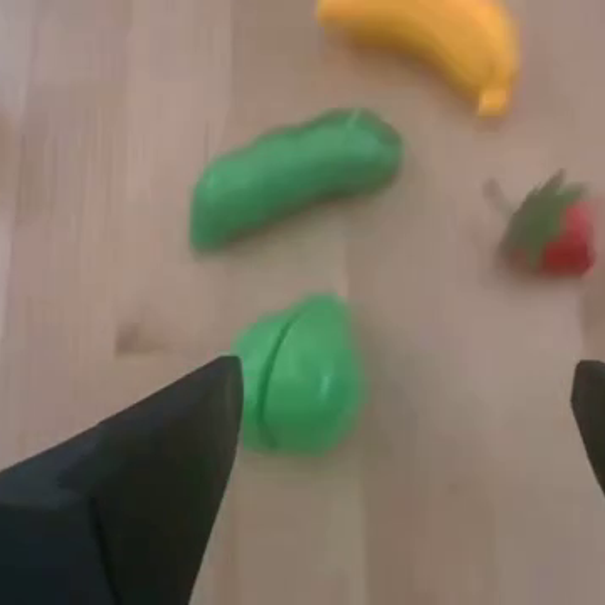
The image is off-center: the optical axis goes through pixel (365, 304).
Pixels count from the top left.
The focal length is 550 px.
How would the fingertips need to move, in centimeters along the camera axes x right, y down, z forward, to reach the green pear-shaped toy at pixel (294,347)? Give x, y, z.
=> (-3.2, -0.3, 6.3)
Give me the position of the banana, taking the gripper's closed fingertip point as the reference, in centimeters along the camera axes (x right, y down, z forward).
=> (2.9, -13.1, 12.0)
